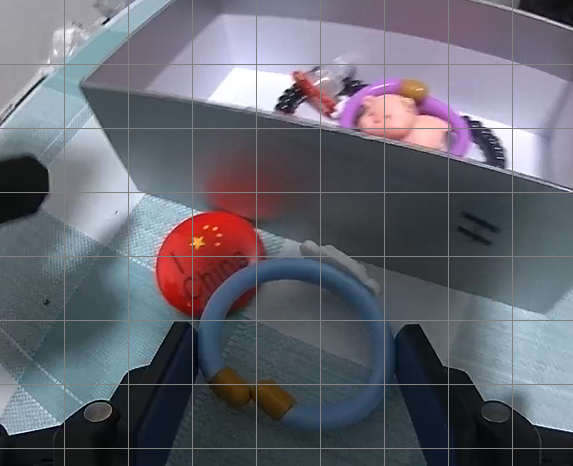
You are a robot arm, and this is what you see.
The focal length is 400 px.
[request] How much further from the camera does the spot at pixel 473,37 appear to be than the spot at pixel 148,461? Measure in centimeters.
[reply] Approx. 7.6 centimetres
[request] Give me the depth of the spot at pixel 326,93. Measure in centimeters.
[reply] Approx. 17.4 centimetres
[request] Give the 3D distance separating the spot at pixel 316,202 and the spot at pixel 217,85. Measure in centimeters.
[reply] Approx. 11.8 centimetres
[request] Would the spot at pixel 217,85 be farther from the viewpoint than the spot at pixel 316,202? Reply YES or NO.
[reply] YES
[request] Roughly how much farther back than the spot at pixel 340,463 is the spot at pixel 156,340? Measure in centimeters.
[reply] Approx. 2.9 centimetres
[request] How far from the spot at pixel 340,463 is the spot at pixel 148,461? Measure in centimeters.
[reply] Approx. 6.5 centimetres
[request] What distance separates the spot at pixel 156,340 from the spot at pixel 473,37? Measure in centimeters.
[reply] Approx. 17.6 centimetres
